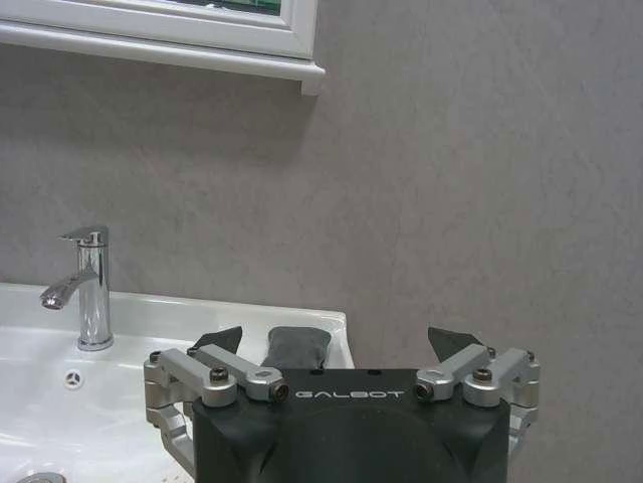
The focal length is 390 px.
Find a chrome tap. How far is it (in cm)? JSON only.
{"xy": [90, 279], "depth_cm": 55.8}
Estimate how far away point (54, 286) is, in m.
0.495
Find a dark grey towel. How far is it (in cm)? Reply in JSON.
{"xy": [297, 347], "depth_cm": 56.2}
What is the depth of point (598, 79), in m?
0.647
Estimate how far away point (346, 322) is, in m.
0.663
